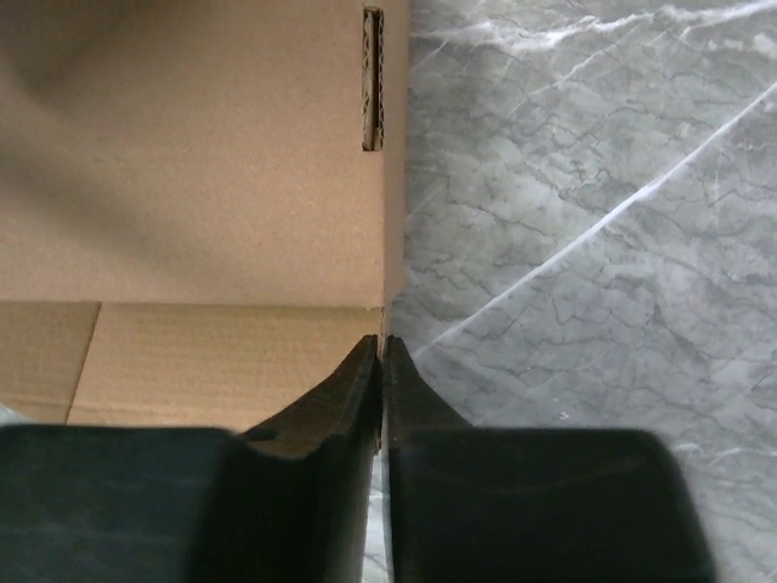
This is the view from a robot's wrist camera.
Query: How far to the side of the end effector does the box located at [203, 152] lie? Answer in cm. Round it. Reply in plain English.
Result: Around 4 cm to the left.
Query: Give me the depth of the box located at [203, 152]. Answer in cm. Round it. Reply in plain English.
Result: Close to 11 cm.
